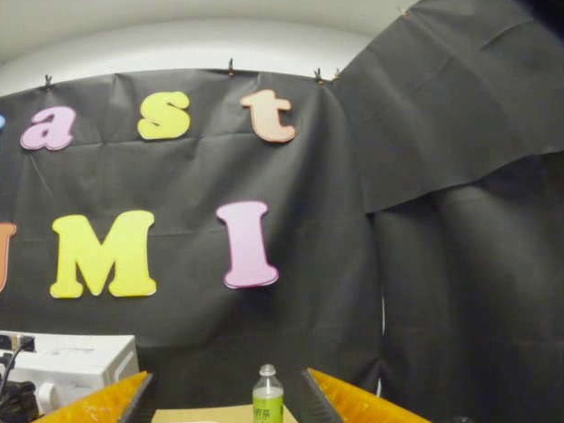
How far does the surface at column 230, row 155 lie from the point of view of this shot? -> 38.1 inches
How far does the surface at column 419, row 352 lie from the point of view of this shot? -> 28.4 inches
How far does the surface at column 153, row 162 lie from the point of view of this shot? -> 35.5 inches
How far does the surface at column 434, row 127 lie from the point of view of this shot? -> 28.6 inches
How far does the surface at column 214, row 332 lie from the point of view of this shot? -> 30.4 inches
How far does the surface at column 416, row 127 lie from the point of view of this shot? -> 31.2 inches
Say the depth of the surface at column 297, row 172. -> 39.5 inches
